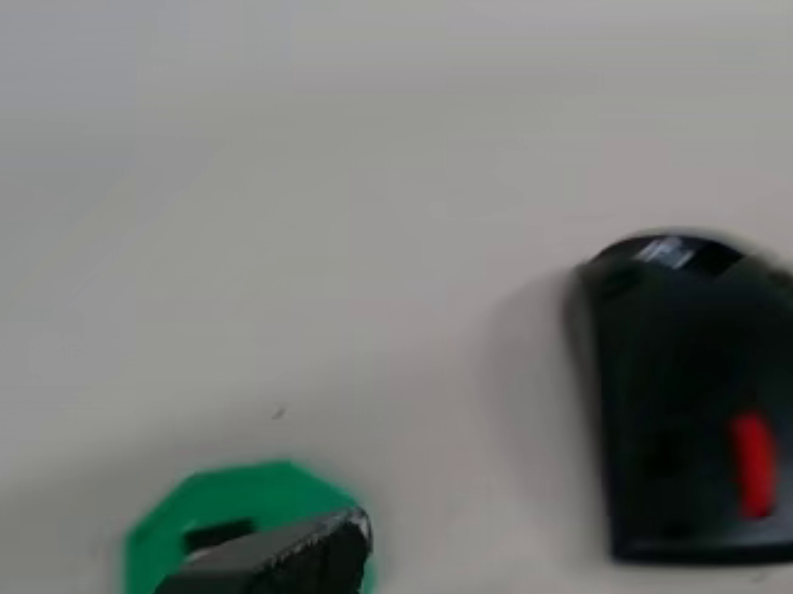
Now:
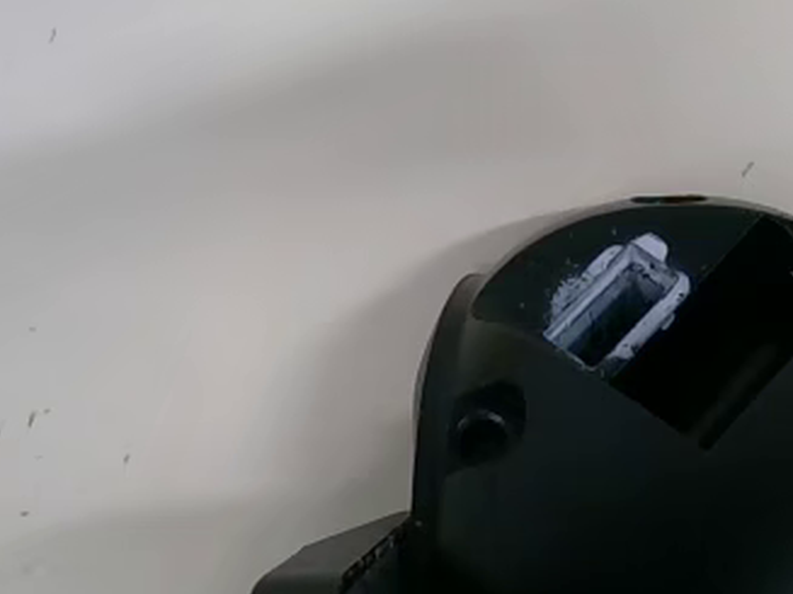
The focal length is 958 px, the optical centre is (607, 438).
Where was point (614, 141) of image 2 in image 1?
[576, 218]
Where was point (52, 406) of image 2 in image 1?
[300, 343]
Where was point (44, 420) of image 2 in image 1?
[297, 350]
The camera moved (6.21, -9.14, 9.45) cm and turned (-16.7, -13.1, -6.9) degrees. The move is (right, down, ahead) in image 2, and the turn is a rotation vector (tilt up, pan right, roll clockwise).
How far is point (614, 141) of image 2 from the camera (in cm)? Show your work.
Match in image 1: (576, 218)
Lens distortion: small
With the camera's turn undone = (576, 218) rotated by (16.7, 13.1, 6.9) degrees = (858, -105)
Parallax in y = -105 - 141 = -246 px
Pixels from centre = -105 - 438 = -543 px
Depth = (focal length * move down - pixels from centre * move ahead) / parallax = (958 * (-9.14) - (-543) * 9.45) / (-246) = (-8756.12 - (-5131.35)) / (-246) = -3624.77 / (-246) = 14.7 cm
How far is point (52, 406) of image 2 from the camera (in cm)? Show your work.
Match in image 1: (300, 343)
Lens distortion: too large to triangulate
Depth by eye ~ 13.1 cm
